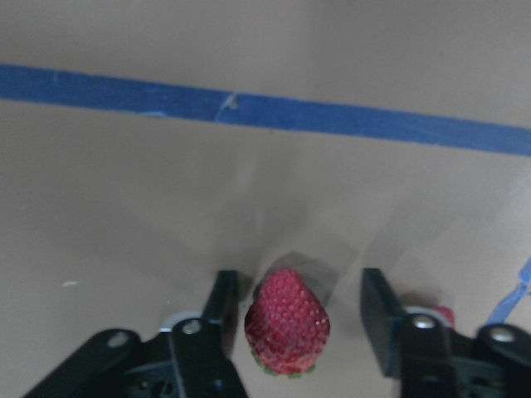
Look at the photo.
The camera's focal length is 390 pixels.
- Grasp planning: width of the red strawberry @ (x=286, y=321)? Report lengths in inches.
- Looks like 1.2 inches.
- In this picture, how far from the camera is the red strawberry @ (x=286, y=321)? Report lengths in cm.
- I'd say 13.5 centimetres.
